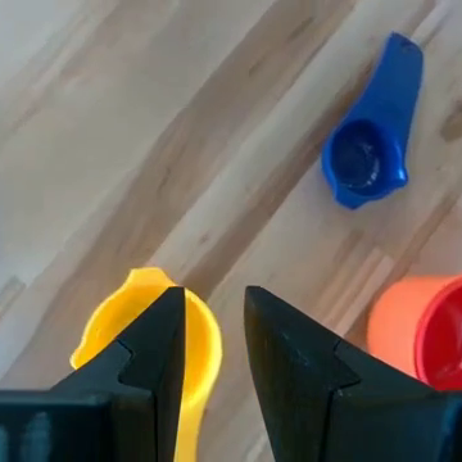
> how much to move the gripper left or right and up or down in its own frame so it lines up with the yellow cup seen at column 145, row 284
left: 29 millimetres, down: 42 millimetres
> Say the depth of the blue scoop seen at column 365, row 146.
272 millimetres
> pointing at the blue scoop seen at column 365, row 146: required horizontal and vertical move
right: 110 millimetres, up: 17 millimetres
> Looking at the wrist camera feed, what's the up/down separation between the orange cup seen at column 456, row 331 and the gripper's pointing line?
down: 97 millimetres
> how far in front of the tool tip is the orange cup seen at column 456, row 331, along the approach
136 millimetres
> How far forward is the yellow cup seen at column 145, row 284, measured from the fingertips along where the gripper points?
96 millimetres
